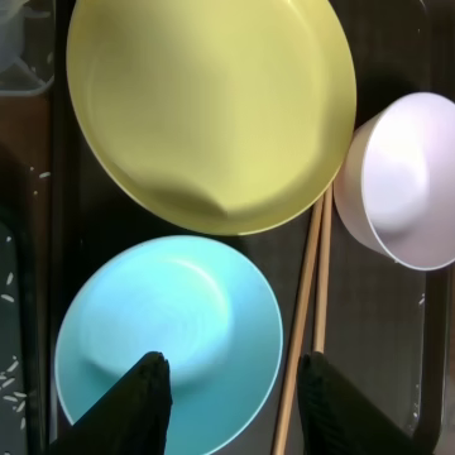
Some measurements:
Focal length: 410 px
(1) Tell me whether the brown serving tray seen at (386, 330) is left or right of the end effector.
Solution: Right
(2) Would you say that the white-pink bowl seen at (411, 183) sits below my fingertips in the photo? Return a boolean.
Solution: False
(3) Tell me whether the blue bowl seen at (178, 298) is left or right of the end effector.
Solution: Left
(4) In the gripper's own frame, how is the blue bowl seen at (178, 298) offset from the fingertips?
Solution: 3.1 cm to the left, 7.8 cm down, 13.6 cm forward
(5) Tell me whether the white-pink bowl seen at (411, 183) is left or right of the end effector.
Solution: Right
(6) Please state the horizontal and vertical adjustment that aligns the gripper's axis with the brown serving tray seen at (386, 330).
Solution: 12.4 cm to the right, 14.4 cm down
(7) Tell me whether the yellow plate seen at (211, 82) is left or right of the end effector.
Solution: Left
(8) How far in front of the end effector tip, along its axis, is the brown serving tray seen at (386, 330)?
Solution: Roughly 18.6 cm
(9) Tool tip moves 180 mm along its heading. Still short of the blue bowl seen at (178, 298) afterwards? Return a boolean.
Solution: False
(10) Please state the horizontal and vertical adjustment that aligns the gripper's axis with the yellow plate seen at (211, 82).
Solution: 1.2 cm to the left, 4.1 cm up
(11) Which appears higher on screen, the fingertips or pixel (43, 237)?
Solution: Pixel (43, 237)
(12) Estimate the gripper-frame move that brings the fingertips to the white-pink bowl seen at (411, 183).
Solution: 14.3 cm to the right, 3.9 cm down, 23.6 cm forward
